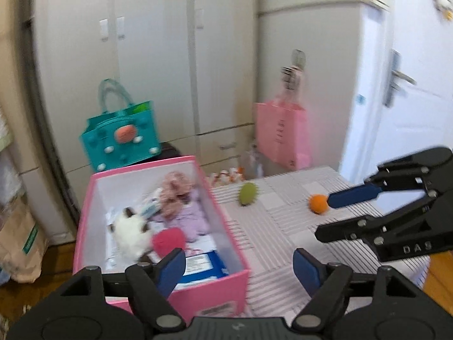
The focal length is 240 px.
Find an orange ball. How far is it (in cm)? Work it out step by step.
Location: (318, 204)
Edges: (317, 193), (319, 214)
Size in pixels = √((319 - 317)² + (214 - 193)²) = 21 px
Real size ≈ 4.4 cm
Depth = focal length · real size / size in pixels = 240 · 4.4 / 21 = 50.3 cm
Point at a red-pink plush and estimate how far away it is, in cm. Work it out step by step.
Location: (168, 241)
Edges: (152, 247), (185, 236)
Size in pixels = √((185 - 152)² + (247 - 236)²) = 35 px
Real size ≈ 5.8 cm
Depth = focal length · real size / size in pixels = 240 · 5.8 / 35 = 39.8 cm
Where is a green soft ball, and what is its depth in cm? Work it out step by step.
Location: (248, 193)
Edges: (246, 205), (249, 182)
Size in pixels = √((249 - 246)² + (205 - 182)²) = 23 px
Real size ≈ 5.0 cm
Depth = focal length · real size / size in pixels = 240 · 5.0 / 23 = 52.2 cm
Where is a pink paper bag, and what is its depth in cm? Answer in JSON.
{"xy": [282, 134], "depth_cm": 100.5}
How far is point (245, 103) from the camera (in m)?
1.244
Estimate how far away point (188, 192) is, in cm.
42.5
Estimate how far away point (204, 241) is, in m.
0.424
